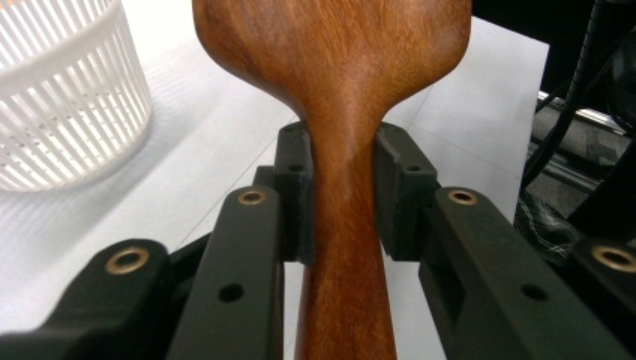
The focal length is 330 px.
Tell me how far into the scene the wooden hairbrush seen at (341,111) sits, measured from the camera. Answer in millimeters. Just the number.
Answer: 85
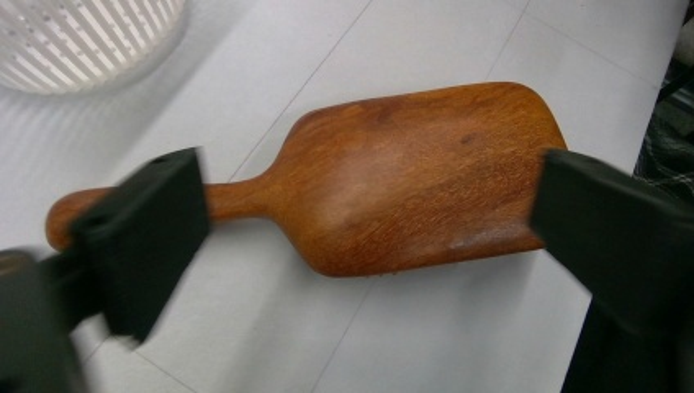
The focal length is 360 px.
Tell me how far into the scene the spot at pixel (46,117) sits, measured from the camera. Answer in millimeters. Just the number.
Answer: 186
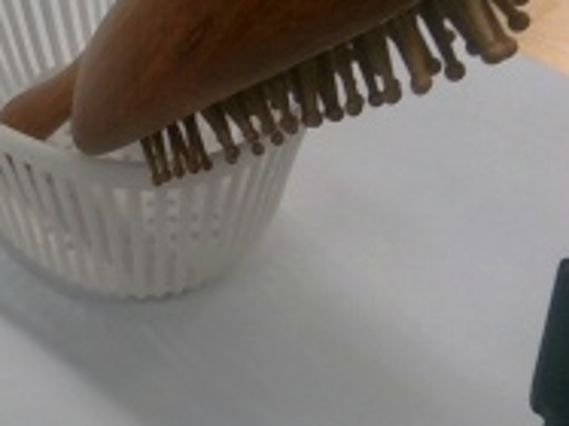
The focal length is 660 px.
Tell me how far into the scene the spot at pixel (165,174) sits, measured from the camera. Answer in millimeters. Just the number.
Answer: 155
